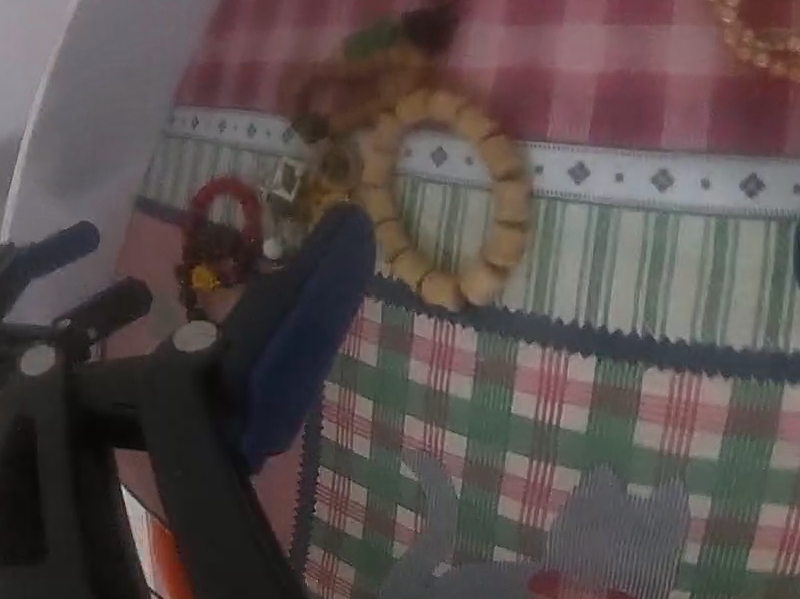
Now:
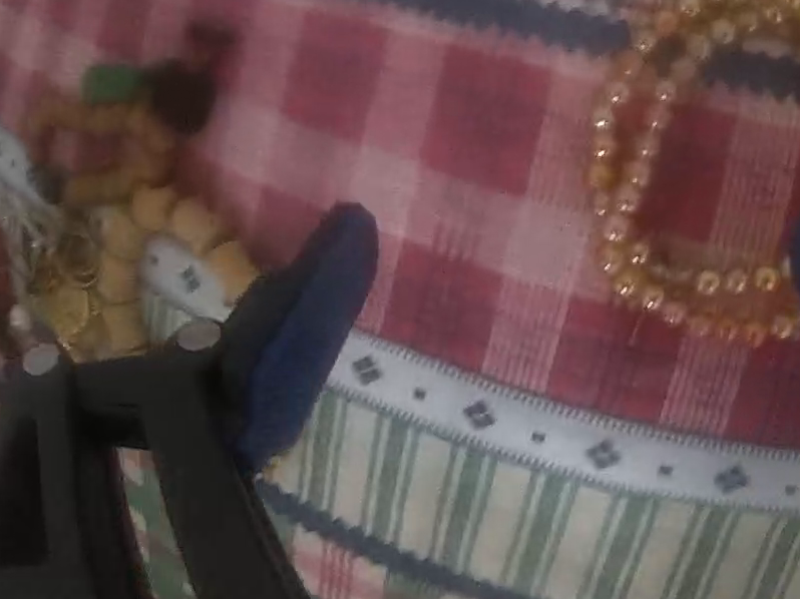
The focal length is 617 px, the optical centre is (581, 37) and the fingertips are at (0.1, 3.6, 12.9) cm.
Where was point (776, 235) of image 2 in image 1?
out of view
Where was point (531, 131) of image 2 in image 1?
out of view
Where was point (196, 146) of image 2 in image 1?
[443, 60]
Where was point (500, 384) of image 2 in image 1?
[674, 152]
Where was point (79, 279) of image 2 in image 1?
[341, 186]
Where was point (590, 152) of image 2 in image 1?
out of view
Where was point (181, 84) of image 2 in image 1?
[429, 23]
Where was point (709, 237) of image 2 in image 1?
[790, 22]
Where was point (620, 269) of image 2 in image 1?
[737, 46]
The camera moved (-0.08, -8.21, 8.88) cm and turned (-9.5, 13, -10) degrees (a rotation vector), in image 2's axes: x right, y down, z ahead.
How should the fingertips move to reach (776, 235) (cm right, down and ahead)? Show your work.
Match in image 1: out of view, so can't triangulate
Estimated depth ≈ 13.7 cm
Right of the camera ≈ 4.7 cm
Down from the camera ≈ 4.8 cm
From the fingertips = (right, down, depth) - fingertips = (4.7, 4.8, 13.7) - (0.1, 3.6, 12.9) = (4.6, 1.2, 0.8) cm
Would closing now pinch that exact spot? maybe
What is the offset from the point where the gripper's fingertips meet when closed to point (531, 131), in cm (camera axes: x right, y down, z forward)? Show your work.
Match in image 1: out of view, so can't triangulate
Estimated depth ≈ 15.0 cm
Right of the camera = (x - centre x) · depth / focal length = (531 - 581) · 15.0 / 617 = -1.2 cm
Down from the camera = (y - centre y) · depth / focal length = (131 - 37) · 15.0 / 617 = 2.3 cm
From the fingertips = (right, down, depth) - fingertips = (-1.2, 2.3, 15.0) - (0.1, 3.6, 12.9) = (-1.3, -1.3, 2.1) cm
Would closing now pinch that exact spot? no
